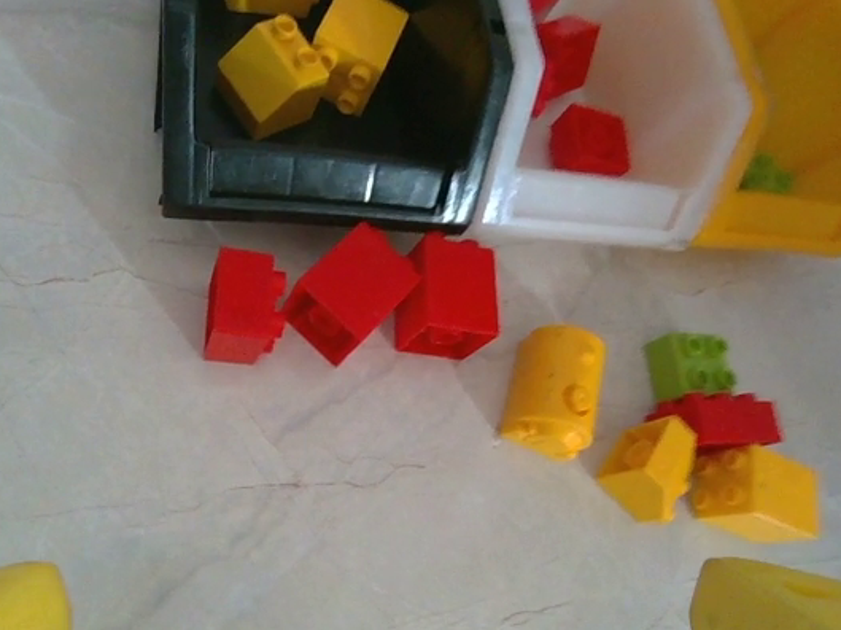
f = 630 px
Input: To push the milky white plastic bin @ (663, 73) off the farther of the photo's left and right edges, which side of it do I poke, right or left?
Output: right
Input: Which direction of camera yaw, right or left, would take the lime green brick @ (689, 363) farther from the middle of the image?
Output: left
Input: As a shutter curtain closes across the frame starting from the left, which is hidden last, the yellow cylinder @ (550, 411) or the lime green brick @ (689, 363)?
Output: the lime green brick
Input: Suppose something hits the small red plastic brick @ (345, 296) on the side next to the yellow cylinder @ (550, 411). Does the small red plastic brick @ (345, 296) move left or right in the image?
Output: left
